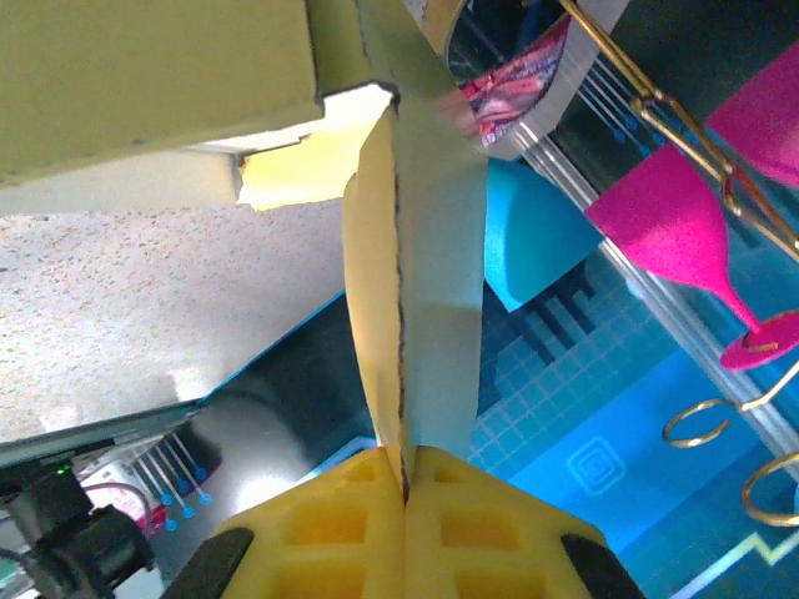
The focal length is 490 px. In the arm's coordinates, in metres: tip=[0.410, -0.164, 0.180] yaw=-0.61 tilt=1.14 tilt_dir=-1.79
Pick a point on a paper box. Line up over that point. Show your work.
Paper box: pixel (418, 275)
Where the gripper would land: above the image
Gap right in the image ≈ 0.025 m
Gap up in the image ≈ 0.026 m, after correcting for the viewing angle (in raw pixels, the point is below the landing spot)
Image right, in the arm's axes = (cos(yaw), sin(yaw)) = (cos(-0.61), sin(-0.61)) = (0.820, -0.573)
Image up, in the arm's axes = (-sin(yaw), cos(yaw)) = (0.573, 0.820)
Move = gap right × image right + gap up × image up = 0.025 × (0.820, -0.573) + 0.026 × (0.573, 0.820) = (0.035, 0.007) m
New position = tip + move = (0.410, -0.164) + (0.035, 0.007) = (0.445, -0.157) m
Length of the move = √(0.035² + 0.007²) = 0.036 m
Lined up before the move (within 0.02 m)? 0.036 ≥ 0.02, so no
